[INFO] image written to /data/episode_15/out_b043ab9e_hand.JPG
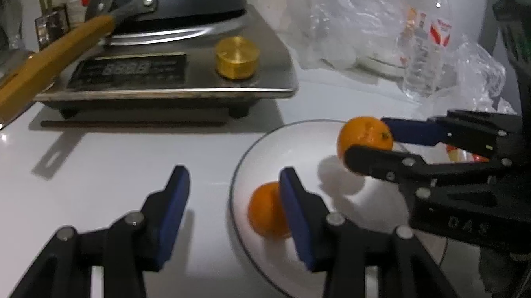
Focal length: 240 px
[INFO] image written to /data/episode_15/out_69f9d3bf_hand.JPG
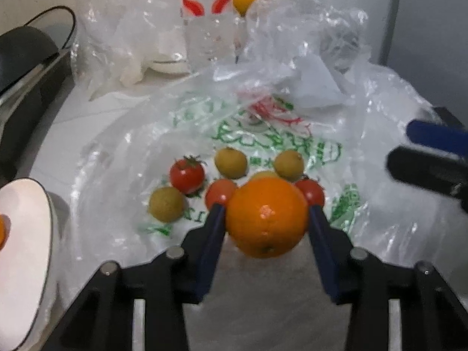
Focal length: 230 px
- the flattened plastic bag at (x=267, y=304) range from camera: 11.6 cm
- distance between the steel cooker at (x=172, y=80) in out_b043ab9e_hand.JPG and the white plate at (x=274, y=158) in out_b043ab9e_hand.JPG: 11.2 cm
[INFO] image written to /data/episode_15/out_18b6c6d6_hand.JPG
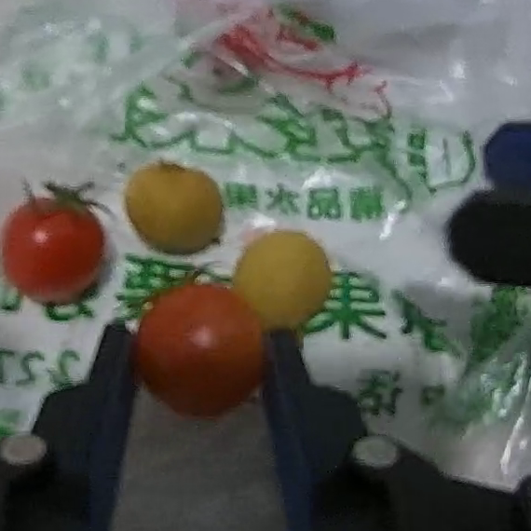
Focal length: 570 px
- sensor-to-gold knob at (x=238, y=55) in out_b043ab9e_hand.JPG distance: 19.6 cm
